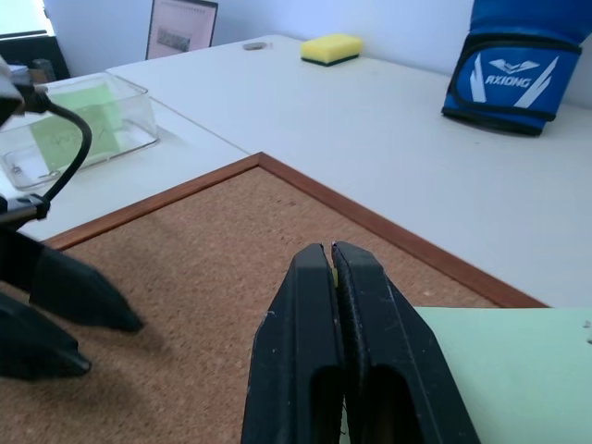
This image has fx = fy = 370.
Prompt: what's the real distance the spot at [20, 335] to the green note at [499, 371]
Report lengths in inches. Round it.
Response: around 6 inches

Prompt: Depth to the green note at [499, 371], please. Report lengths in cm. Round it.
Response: around 8 centimeters

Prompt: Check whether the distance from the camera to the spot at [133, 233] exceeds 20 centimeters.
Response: yes

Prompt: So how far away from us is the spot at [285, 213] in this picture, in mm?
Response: around 272 millimeters

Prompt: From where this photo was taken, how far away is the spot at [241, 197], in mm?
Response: around 290 millimeters

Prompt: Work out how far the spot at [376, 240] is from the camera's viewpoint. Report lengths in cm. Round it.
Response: around 25 centimeters

